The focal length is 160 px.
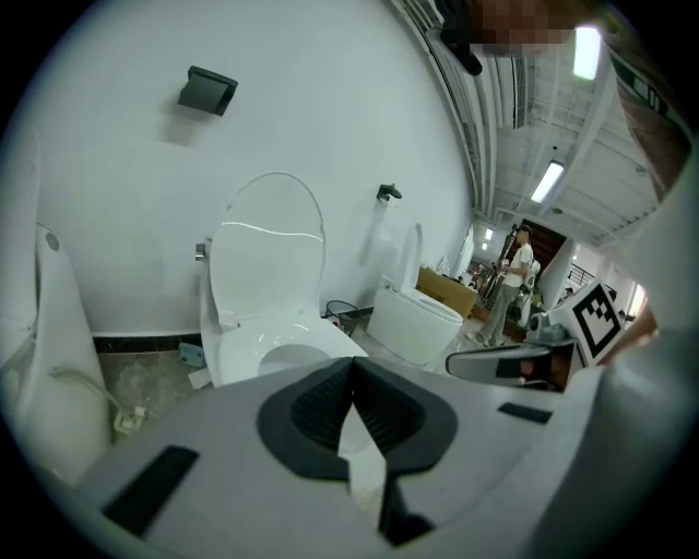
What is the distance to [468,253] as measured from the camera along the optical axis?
187.88 inches

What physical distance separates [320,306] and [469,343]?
1.919 meters

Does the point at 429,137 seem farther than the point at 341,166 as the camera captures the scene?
Yes

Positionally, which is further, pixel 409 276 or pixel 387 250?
pixel 387 250

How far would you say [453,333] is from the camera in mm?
982

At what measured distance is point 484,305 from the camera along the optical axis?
10.643 feet

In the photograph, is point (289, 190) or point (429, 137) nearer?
point (289, 190)

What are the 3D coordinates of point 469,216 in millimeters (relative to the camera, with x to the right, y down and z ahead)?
(3010, -1572, 3487)

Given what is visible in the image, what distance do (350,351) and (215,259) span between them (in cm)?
42.0

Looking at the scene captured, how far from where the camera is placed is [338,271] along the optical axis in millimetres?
1089

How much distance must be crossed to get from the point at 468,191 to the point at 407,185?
101.77 inches

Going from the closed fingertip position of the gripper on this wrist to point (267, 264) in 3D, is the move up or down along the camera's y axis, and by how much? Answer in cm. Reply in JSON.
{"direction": "up", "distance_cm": 9.3}

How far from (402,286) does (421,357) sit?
0.540 meters

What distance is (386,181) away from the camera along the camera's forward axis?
1.043 metres

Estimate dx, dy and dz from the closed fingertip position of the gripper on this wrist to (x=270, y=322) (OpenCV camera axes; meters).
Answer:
(-0.222, 0.065, 0.305)

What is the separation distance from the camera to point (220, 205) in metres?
0.495

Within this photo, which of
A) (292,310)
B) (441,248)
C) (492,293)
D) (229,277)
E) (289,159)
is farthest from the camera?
(492,293)

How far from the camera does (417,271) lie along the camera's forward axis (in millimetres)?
1375

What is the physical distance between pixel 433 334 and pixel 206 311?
116.9 centimetres

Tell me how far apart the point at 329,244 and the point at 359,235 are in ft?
0.841

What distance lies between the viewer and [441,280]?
1517 mm

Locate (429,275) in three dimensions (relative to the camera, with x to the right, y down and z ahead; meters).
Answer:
(0.818, -0.034, 1.587)

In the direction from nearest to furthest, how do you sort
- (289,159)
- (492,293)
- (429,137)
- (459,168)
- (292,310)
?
(292,310), (289,159), (429,137), (459,168), (492,293)

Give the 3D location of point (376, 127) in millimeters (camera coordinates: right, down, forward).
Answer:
(162, -920, 783)

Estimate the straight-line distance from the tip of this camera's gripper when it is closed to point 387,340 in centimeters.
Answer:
118.8

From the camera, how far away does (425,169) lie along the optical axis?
1.326m

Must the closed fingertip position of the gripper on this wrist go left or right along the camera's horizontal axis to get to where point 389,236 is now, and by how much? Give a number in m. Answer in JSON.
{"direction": "right", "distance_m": 0.263}
